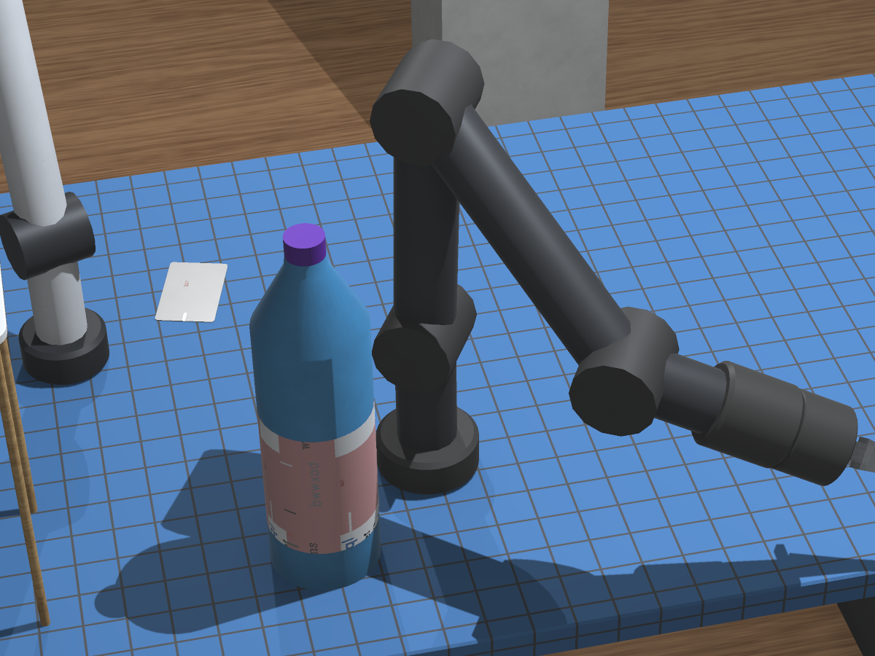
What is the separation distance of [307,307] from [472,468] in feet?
0.98

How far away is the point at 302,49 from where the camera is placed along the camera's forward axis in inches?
145.42

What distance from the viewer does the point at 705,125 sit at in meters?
2.19

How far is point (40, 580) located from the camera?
1.65 meters

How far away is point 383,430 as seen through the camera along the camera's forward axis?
1793 mm

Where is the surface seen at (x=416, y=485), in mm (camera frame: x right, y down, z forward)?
(-17, 127, 1773)

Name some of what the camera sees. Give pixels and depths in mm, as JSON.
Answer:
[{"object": "card", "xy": [192, 292], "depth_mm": 1995}]

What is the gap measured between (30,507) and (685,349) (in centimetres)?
58.2

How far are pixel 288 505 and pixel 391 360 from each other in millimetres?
144

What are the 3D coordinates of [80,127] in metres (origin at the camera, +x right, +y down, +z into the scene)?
(-0.575, -0.322, 3.520)

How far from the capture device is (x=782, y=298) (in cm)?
197.6

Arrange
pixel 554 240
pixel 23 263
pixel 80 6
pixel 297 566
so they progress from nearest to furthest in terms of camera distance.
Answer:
1. pixel 554 240
2. pixel 297 566
3. pixel 23 263
4. pixel 80 6

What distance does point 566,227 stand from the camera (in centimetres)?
206.5

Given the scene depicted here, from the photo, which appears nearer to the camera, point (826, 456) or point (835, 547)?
point (826, 456)

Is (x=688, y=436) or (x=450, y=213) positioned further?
(x=688, y=436)

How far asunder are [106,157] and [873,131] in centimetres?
159.6

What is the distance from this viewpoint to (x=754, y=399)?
1.58 metres

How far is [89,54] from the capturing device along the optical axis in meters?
3.69
